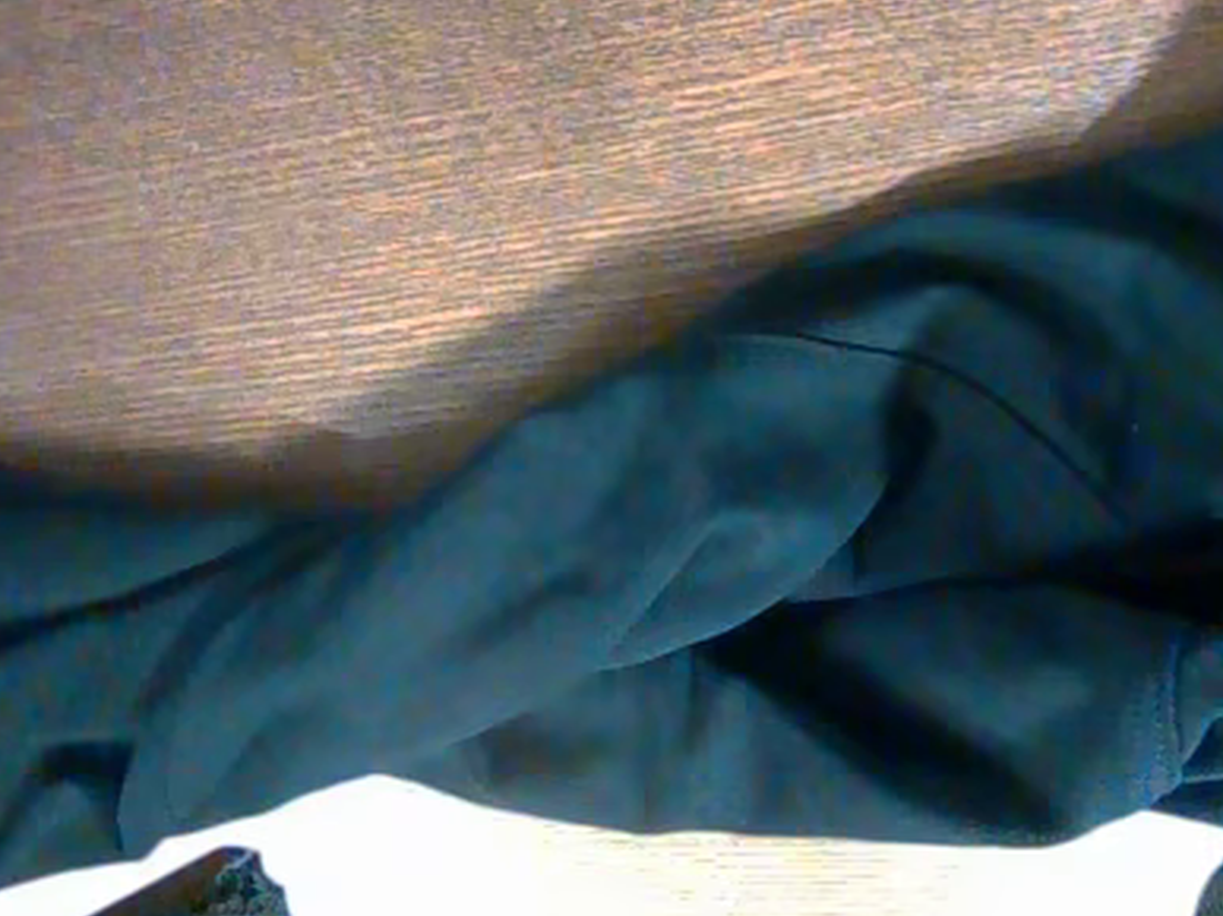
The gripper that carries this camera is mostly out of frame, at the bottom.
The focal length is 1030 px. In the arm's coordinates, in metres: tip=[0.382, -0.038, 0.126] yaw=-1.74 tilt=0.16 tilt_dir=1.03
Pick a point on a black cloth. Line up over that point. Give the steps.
Black cloth: pixel (952, 566)
Spot straight below the gripper: (823, 521)
Error right in the picture ≈ 0.024 m
Error up in the picture ≈ -0.008 m
Picture right, in the arm's axes = (cos(yaw), sin(yaw)) = (cos(-1.74), sin(-1.74)) = (-0.168, -0.986)
Picture up, in the arm's axes = (-sin(yaw), cos(yaw)) = (0.986, -0.168)
Move = error right * picture right + error up * picture up = 0.024 * (-0.168, -0.986) + (-0.008) * (0.986, -0.168) = (-0.012, -0.022) m
Goal = tip + move = (0.382, -0.038) + (-0.012, -0.022) = (0.370, -0.060) m
Length of the move = sqrt((-0.012)^2 + (-0.022)^2) = 0.025 m
Lined up already (within 0.02 m)? 0.025 >= 0.02, so no
